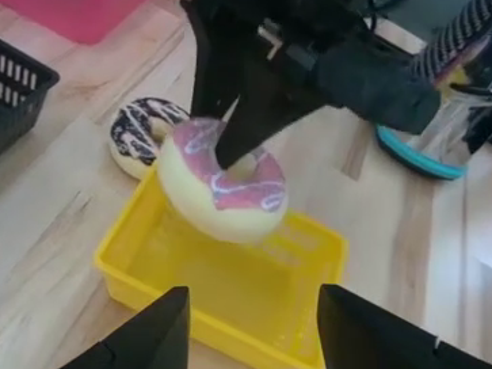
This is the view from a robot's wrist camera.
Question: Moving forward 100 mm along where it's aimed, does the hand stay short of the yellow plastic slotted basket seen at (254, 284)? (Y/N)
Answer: Y

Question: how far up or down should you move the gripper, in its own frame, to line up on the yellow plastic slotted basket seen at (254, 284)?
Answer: down 106 mm

